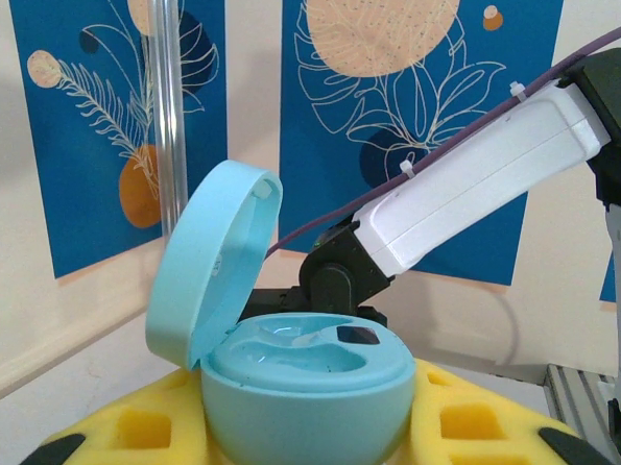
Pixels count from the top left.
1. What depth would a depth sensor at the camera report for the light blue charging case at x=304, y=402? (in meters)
0.065m
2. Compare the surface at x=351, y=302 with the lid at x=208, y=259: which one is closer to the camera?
The lid at x=208, y=259
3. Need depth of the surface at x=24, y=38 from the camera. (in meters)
0.542m
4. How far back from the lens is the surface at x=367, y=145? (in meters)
0.698m
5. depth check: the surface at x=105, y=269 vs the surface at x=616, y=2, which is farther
The surface at x=105, y=269
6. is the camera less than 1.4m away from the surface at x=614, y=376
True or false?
True
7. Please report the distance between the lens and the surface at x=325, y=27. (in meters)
0.675m
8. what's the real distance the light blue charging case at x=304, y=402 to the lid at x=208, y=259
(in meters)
0.030m
